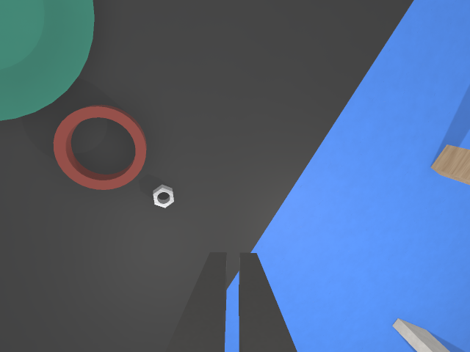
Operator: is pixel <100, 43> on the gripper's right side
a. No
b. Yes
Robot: a. No
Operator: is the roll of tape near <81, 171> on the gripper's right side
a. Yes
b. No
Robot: b. No
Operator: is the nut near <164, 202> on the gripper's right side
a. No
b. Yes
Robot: a. No
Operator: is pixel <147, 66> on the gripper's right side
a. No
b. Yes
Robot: a. No
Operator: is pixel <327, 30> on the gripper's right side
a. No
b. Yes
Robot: b. Yes
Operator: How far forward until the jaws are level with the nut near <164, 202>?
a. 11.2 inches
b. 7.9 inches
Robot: a. 11.2 inches
